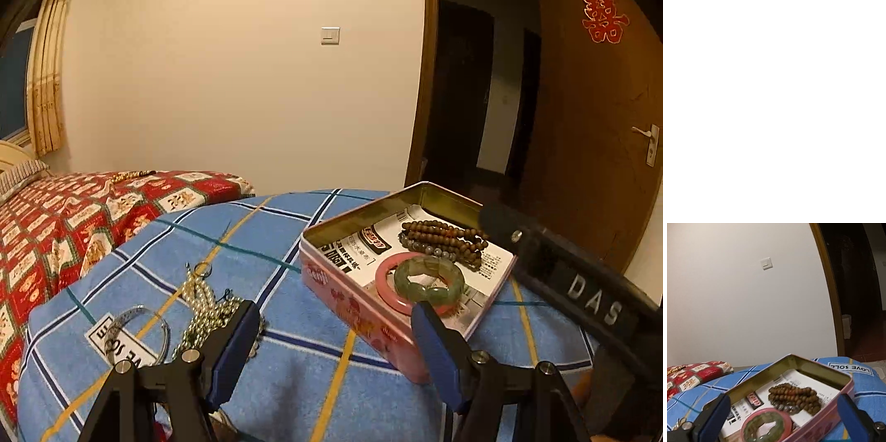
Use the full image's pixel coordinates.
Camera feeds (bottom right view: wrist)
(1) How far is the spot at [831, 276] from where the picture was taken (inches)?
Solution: It's about 42.2 in away.
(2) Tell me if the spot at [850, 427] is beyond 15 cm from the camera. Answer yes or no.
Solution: no
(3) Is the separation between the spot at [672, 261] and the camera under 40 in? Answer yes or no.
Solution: no
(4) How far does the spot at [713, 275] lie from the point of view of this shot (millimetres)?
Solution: It's about 1351 mm away.
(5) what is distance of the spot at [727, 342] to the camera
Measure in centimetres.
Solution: It's 156.5 cm away.
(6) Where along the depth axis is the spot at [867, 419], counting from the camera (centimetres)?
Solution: Around 6.5 cm.
